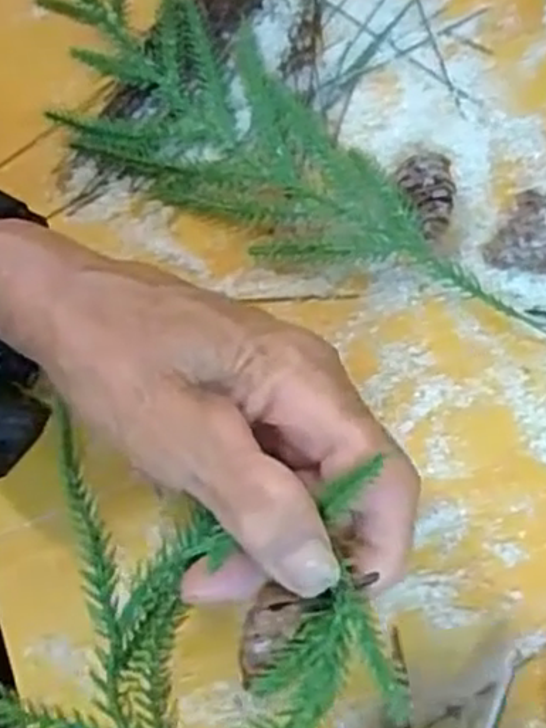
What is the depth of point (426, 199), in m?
0.35
